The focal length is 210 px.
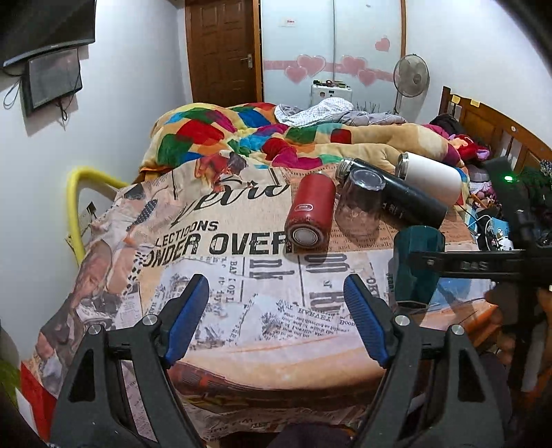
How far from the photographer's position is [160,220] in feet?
1.59

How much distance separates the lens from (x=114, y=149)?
1104mm

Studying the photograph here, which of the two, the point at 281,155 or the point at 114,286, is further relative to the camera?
the point at 281,155

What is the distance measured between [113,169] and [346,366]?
162.2cm

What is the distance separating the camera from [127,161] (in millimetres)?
1283

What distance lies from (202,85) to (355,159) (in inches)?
107.67

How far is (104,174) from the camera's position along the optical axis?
3.190 ft

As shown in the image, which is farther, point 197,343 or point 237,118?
point 237,118

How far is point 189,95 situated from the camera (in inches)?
89.84

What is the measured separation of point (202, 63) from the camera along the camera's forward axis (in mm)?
2003

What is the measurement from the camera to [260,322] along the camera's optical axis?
0.720 feet

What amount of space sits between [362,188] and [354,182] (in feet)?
0.05

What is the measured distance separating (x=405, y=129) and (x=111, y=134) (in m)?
1.70

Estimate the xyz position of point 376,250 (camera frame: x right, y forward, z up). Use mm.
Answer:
(144, 281, -41)

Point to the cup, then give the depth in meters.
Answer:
(413,287), 0.179 meters

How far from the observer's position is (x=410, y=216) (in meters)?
0.29

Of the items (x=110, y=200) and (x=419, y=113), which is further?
(x=419, y=113)

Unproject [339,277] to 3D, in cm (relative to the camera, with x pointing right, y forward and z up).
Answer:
(8.0, 25.6, -7.1)
